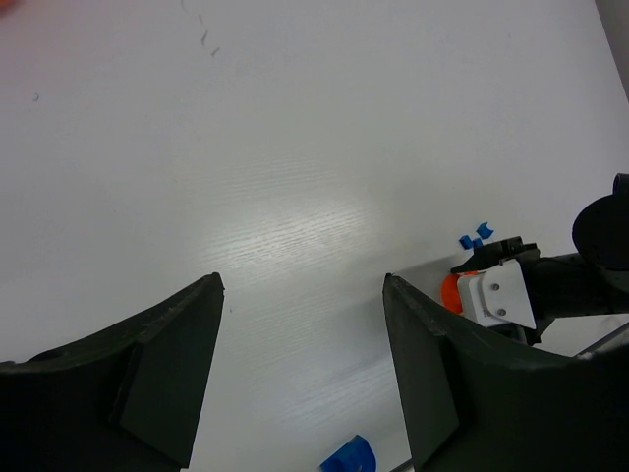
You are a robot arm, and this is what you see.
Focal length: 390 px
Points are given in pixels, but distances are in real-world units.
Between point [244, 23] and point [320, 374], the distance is 14.9 inches.
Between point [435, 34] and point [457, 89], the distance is 3.2 inches.
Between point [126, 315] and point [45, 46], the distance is 9.6 inches.
